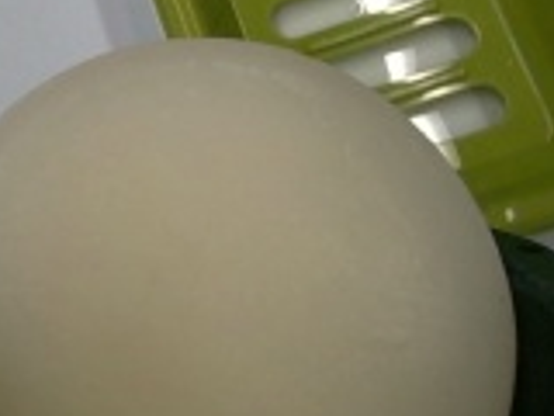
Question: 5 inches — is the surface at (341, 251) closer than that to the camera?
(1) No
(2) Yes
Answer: 2

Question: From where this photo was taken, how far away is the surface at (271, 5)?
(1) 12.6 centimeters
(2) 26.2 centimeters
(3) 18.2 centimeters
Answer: 3

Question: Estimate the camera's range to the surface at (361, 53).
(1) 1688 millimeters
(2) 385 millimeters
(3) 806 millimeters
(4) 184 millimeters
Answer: 4

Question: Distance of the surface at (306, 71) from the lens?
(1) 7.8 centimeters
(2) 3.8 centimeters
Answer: 1

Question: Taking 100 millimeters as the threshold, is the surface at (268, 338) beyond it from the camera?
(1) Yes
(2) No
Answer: 2

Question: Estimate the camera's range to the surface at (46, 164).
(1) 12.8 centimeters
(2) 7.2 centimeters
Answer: 2

